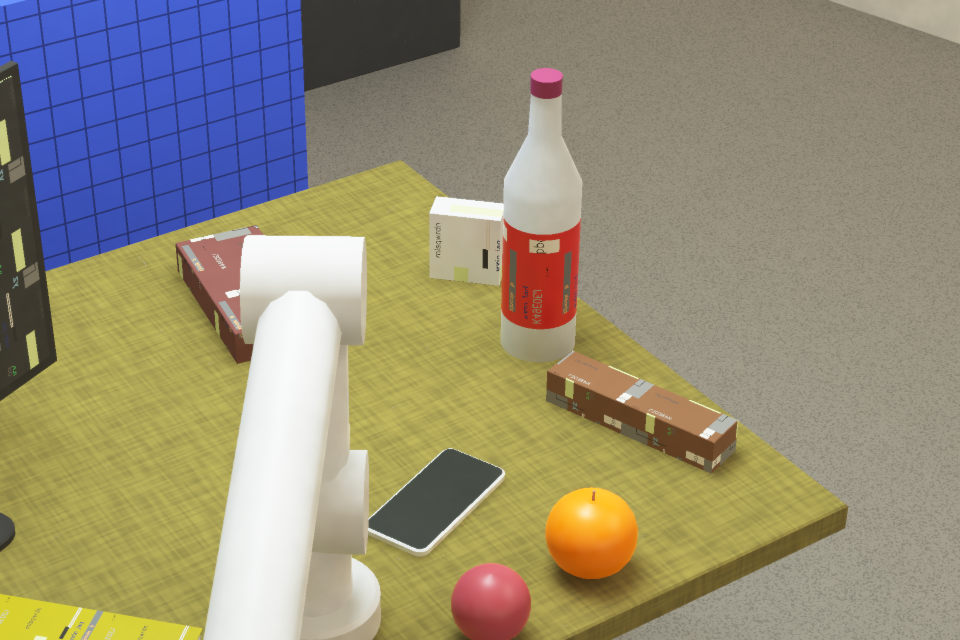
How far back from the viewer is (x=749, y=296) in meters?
3.221

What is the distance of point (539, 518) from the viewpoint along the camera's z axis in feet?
5.813

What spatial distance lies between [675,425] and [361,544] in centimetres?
39.5

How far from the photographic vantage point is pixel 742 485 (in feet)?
5.953

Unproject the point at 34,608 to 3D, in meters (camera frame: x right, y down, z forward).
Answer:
(-0.366, 0.237, 1.618)

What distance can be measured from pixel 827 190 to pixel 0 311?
2.062 metres

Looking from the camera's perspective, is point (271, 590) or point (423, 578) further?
point (423, 578)

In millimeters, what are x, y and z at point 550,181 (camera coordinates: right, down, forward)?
(67, -131, 1868)

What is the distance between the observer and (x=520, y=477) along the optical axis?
182.1 cm

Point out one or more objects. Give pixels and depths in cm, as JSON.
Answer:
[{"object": "ball", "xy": [491, 603], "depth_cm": 159.4}, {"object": "box", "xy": [642, 411], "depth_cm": 184.6}]

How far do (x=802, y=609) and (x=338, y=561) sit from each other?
1157mm

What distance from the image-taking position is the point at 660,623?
257.0 cm

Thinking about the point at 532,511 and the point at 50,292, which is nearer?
the point at 532,511

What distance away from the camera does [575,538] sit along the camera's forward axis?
1.662 m

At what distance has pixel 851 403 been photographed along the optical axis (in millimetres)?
2978

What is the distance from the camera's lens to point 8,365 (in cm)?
178.2

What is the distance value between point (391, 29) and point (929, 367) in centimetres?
134.0

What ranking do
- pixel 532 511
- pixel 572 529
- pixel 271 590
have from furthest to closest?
pixel 532 511
pixel 572 529
pixel 271 590
